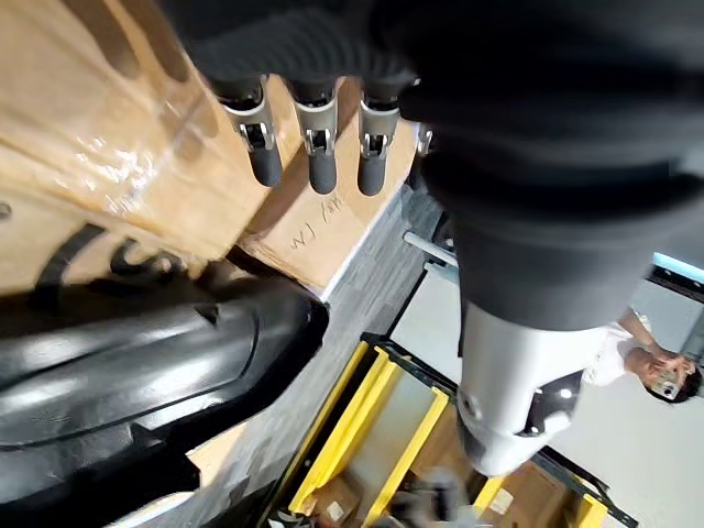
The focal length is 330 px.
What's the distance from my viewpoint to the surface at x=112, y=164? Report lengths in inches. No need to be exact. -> About 7 in
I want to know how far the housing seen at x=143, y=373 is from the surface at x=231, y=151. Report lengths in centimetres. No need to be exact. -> About 16 cm
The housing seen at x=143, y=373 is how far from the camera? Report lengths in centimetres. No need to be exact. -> About 23 cm
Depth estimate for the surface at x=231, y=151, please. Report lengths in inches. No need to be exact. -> About 9 in
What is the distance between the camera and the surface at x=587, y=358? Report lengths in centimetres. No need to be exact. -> About 7 cm
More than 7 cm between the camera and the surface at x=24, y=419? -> Yes
